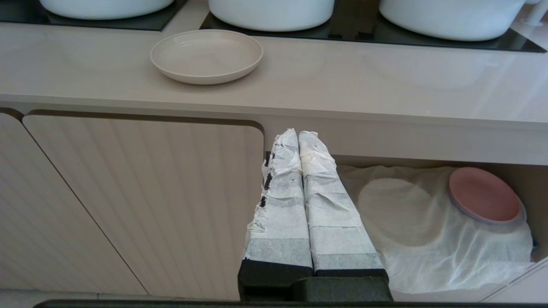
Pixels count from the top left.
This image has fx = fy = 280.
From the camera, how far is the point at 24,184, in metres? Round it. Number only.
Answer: 0.57
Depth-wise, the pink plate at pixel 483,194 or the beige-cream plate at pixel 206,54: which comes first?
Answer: beige-cream plate
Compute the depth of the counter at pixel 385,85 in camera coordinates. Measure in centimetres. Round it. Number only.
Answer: 49
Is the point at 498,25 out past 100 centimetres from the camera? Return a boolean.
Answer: False
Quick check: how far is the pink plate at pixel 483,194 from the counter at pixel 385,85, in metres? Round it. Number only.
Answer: 0.62
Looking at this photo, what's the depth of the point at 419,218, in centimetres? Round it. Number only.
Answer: 80
